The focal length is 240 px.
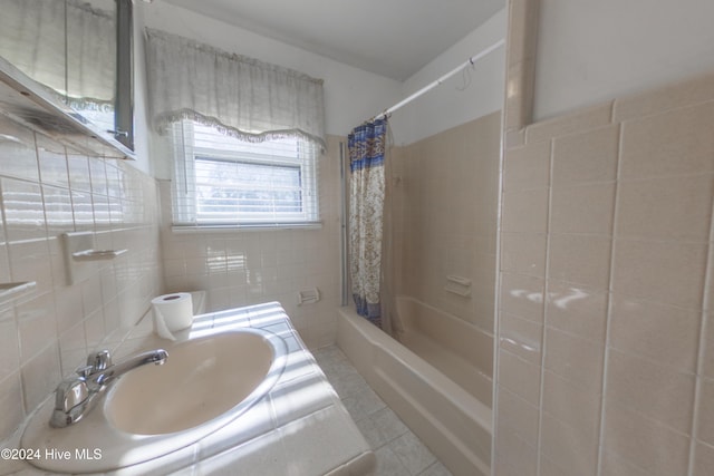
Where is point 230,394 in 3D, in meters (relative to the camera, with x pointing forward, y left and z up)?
(0.75, 0.40, -0.49)

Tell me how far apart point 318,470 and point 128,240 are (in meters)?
1.06

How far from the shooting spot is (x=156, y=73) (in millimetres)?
1363

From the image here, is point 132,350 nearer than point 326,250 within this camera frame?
Yes

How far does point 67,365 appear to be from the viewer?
53 centimetres

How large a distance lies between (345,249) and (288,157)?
33.2 inches

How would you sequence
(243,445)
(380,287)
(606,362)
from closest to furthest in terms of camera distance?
(243,445), (606,362), (380,287)

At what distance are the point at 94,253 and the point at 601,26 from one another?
4.07 feet

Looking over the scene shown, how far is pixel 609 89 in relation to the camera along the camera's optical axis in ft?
1.65

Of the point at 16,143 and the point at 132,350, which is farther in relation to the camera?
the point at 132,350

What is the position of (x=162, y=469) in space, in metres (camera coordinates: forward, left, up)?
(0.38, 0.31, -0.36)

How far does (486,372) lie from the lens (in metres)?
1.63

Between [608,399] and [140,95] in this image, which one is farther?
[140,95]

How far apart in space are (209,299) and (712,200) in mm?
2054

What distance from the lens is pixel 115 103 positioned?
2.73ft

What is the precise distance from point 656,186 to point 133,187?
1.61 m

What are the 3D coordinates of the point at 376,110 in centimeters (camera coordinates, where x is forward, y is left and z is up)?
(216, -18, 114)

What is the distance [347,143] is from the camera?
1.98 meters

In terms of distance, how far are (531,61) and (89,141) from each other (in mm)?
1095

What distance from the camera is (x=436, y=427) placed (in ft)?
3.66

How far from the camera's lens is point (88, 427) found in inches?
17.6

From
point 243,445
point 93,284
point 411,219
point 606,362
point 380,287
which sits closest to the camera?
point 243,445

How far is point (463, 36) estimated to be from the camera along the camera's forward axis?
5.61ft
